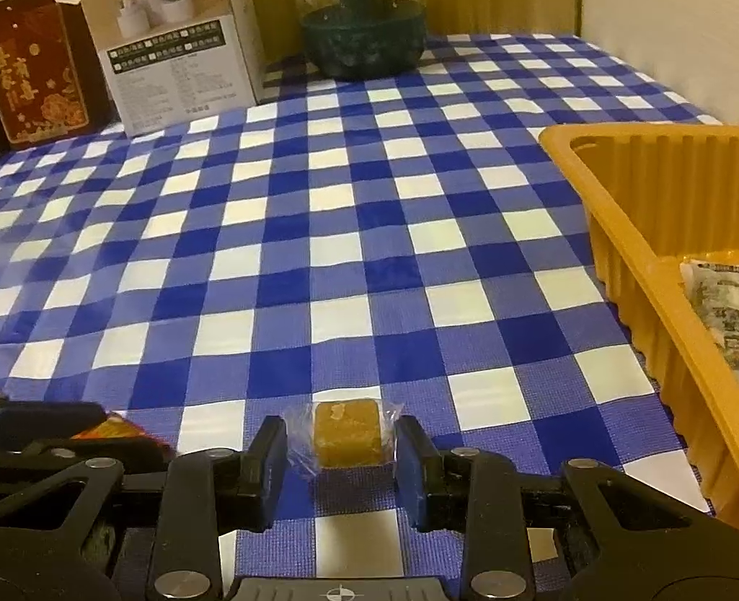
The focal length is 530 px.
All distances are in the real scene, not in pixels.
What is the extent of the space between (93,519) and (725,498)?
171 mm

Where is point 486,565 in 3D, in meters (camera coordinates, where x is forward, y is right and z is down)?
(0.063, 0.015, 0.034)

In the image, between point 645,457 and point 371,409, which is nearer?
point 371,409

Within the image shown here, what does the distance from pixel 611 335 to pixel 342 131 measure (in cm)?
26.9

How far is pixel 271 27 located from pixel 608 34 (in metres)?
0.391

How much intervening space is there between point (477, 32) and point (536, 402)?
53.3 centimetres

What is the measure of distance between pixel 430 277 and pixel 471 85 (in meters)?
0.280

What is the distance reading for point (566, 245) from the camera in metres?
0.275

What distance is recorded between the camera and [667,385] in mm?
181

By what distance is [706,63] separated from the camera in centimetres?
38.6

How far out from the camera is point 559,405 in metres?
0.200

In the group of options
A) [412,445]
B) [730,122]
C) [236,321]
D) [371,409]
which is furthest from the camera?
[730,122]

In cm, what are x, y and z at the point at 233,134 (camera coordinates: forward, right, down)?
(42.8, -11.2, -13.9)

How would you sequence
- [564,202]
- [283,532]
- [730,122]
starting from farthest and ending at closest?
1. [730,122]
2. [564,202]
3. [283,532]

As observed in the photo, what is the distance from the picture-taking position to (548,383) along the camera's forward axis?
0.683 ft

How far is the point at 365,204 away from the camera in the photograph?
1.061 feet

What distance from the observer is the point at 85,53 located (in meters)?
0.456

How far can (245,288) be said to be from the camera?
10.76 inches

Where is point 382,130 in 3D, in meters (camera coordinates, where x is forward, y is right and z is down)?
(0.402, 0.011, -0.130)

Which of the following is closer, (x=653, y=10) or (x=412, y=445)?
(x=412, y=445)

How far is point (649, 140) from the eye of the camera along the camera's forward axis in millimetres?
229

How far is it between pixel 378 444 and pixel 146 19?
433 mm

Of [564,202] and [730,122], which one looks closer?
[564,202]
